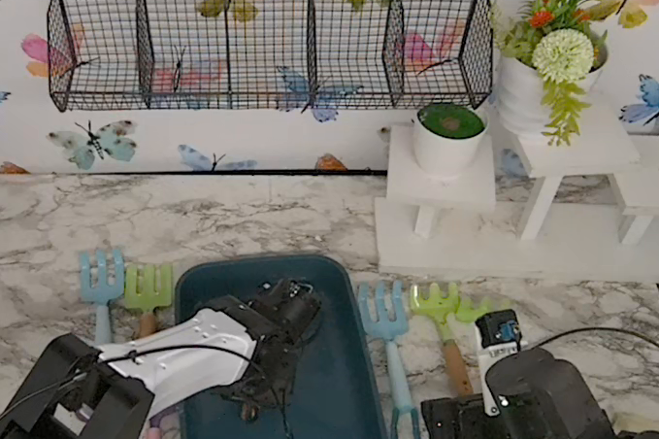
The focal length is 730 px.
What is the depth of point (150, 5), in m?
0.97
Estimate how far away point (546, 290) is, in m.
1.10
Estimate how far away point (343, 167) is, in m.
1.29
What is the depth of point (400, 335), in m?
1.05
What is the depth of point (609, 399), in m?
0.98
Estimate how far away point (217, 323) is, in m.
0.69
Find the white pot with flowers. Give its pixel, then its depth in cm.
(552, 43), 83.6 cm
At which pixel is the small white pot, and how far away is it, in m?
(446, 139), 0.963 m
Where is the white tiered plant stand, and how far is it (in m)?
(589, 204), 1.221 m
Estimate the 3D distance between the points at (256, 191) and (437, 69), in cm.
34.9
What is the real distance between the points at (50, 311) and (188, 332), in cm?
48.8
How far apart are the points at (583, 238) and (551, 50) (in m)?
0.41
